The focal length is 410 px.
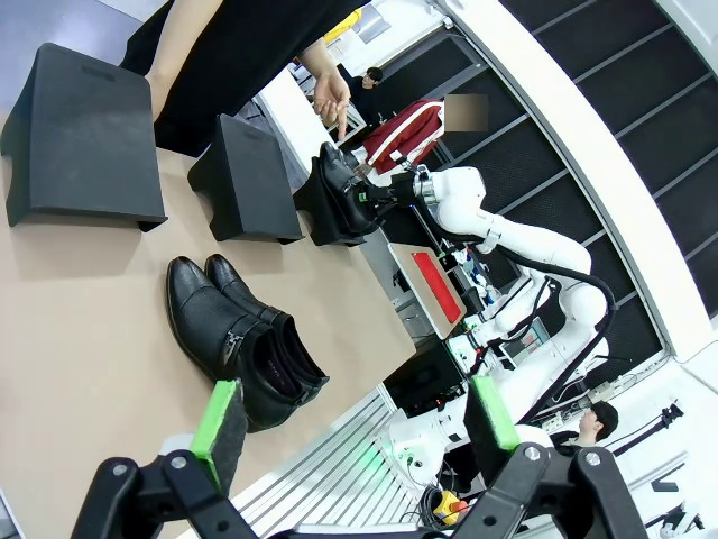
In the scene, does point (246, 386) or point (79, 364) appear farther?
point (246, 386)

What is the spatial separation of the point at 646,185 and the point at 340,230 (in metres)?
4.131

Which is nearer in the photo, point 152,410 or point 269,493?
point 152,410

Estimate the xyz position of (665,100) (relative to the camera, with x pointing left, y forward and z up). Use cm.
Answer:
(-343.0, 330.1, 195.3)

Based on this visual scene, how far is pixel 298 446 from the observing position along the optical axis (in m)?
0.588

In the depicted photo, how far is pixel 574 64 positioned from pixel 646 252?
2223 mm

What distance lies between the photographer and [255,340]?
49.5 centimetres

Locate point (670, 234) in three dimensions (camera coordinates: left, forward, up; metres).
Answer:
(-3.391, 3.492, 0.452)

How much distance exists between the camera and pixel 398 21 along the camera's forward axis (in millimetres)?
4377

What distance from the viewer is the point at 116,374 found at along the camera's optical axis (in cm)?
39.3

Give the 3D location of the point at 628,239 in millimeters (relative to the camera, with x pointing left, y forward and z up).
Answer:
(-2920, 3714, 388)

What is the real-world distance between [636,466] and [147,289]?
3.392m

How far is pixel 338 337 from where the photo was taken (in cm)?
89.9

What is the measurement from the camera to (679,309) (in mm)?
3475

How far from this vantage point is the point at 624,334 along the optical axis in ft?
13.108

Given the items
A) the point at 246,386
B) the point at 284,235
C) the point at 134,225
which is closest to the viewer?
the point at 246,386

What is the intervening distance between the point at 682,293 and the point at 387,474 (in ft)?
14.025

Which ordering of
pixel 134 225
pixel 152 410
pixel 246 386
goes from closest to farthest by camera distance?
1. pixel 152 410
2. pixel 246 386
3. pixel 134 225

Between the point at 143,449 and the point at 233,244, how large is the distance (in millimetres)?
448

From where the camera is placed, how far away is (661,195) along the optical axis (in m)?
3.509

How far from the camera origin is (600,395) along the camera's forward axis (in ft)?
12.727

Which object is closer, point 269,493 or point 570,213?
point 269,493

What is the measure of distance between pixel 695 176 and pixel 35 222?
5159 millimetres
